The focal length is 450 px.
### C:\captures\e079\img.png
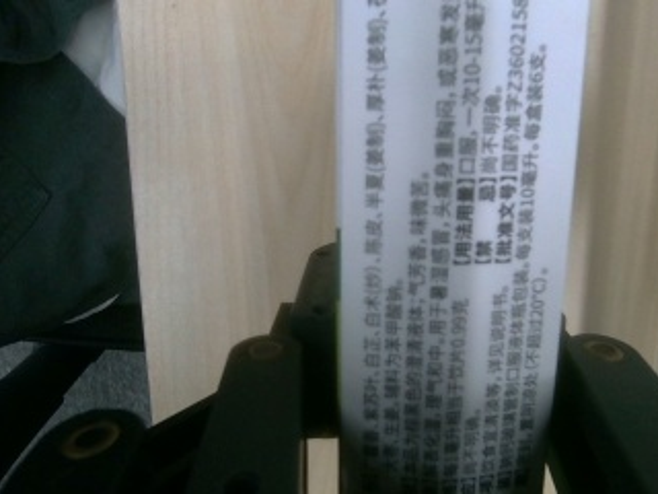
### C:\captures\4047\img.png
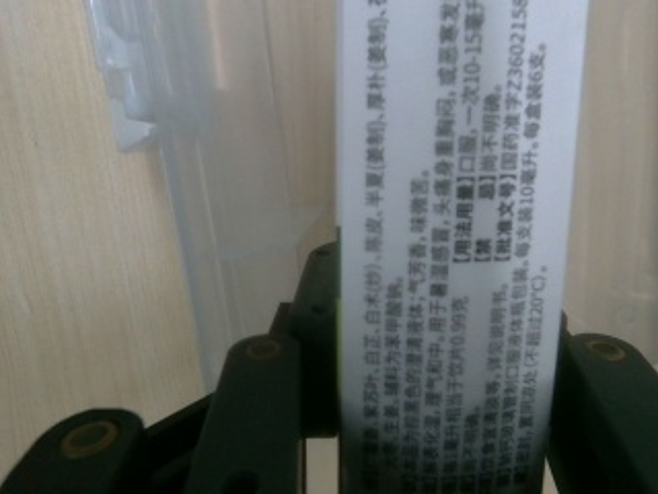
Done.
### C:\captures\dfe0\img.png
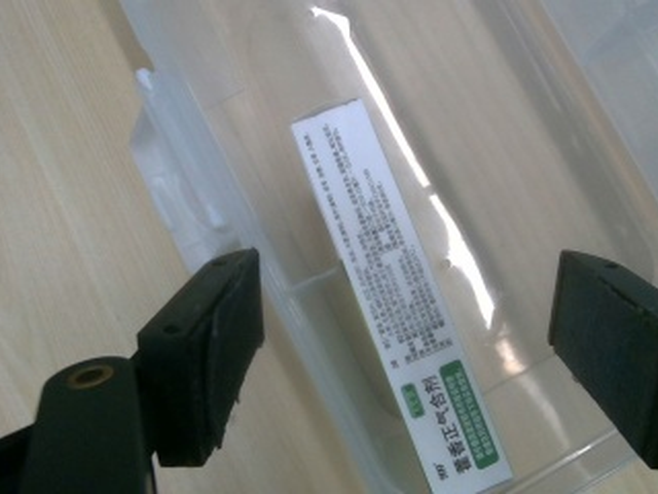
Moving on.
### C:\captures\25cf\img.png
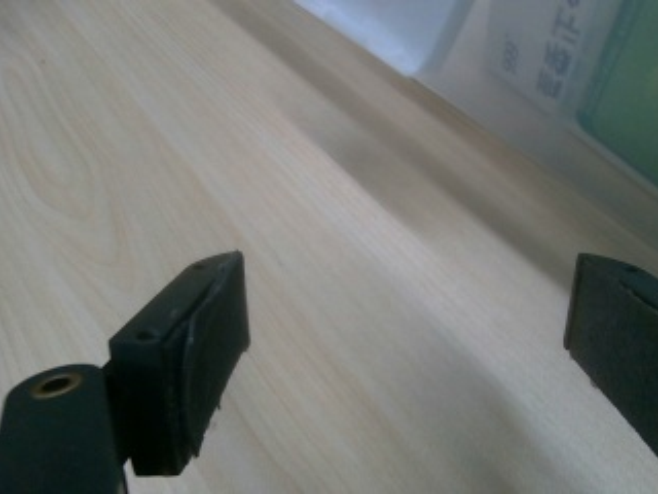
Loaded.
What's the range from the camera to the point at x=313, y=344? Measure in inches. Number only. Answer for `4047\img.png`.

3.2

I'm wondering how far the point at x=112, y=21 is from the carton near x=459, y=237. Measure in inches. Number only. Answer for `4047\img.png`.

7.4

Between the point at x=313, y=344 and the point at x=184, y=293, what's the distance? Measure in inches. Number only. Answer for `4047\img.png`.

5.8

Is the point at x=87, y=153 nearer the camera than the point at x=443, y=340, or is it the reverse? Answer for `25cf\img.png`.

point at x=443, y=340

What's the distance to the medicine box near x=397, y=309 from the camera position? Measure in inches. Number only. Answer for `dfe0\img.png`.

6.0

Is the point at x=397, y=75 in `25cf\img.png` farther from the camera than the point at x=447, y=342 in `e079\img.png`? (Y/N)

Y

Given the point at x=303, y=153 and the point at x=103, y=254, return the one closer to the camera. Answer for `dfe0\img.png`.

point at x=303, y=153

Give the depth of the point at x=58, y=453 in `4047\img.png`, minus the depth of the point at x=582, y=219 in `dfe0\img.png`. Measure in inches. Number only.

-7.4

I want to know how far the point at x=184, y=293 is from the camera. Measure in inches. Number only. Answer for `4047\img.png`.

8.4

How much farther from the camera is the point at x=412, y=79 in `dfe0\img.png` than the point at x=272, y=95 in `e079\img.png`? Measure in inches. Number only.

3.4

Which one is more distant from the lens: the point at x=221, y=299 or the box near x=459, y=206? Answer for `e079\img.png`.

point at x=221, y=299

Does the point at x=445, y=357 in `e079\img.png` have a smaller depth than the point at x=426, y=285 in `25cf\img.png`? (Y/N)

Y

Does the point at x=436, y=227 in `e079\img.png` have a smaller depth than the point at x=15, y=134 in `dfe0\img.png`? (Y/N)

Y

